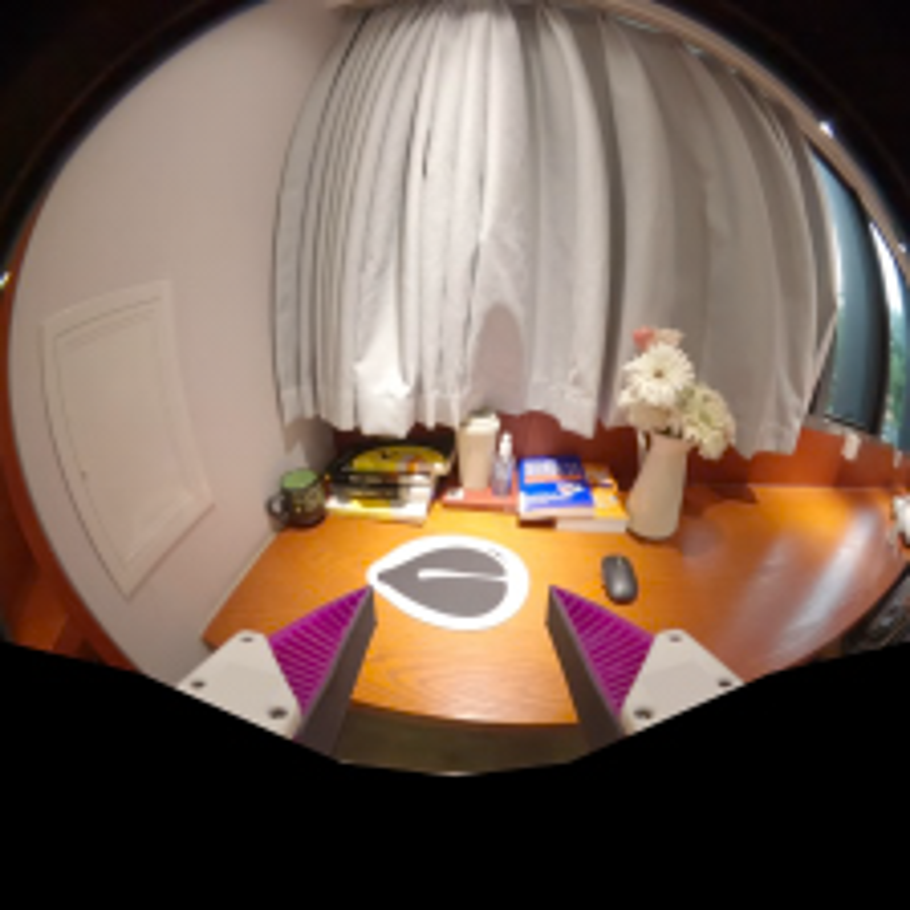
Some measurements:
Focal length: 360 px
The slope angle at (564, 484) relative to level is 7 deg.
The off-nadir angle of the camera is 63 deg.
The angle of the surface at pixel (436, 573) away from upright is 89 deg.
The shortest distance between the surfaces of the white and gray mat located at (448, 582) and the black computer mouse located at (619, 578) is 12.5cm.
